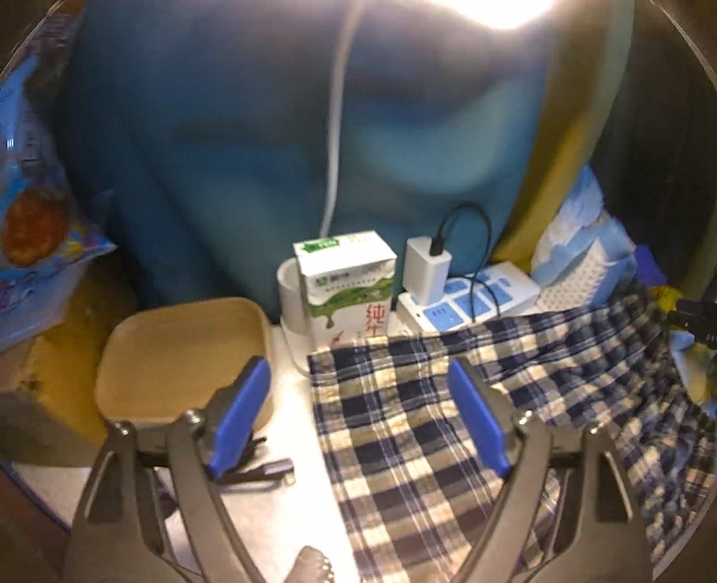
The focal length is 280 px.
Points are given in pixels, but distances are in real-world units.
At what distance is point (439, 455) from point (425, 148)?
0.739ft

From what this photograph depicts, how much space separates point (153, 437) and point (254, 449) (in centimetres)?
13.8

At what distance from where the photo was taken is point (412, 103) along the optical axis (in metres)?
0.139

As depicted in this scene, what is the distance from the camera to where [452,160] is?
0.581 feet

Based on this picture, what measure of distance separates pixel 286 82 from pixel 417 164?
107mm

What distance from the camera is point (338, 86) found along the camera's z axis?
120 millimetres

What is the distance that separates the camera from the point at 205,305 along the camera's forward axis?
22.0 cm

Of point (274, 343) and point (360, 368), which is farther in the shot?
point (274, 343)

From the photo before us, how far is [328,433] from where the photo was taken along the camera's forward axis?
19.6 centimetres

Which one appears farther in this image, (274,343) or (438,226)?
(274,343)

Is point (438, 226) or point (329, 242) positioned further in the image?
point (438, 226)

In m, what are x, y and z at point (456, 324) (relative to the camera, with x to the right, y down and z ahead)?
(0.100, 0.031, 0.257)

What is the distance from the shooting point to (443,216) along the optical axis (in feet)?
0.750

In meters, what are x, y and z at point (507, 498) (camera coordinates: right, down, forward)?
(0.035, 0.048, 0.043)

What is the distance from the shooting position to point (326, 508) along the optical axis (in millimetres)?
152

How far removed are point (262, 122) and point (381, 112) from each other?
2.92 inches

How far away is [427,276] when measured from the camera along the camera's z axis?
0.253 meters

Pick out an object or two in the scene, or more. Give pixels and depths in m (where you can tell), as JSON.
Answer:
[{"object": "blue curtain", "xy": [224, 148], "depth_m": 0.150}, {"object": "yellow curtain", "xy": [559, 148], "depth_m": 0.190}, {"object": "counter", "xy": [291, 430], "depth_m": 0.199}, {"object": "bright lamp", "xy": [497, 9]}]
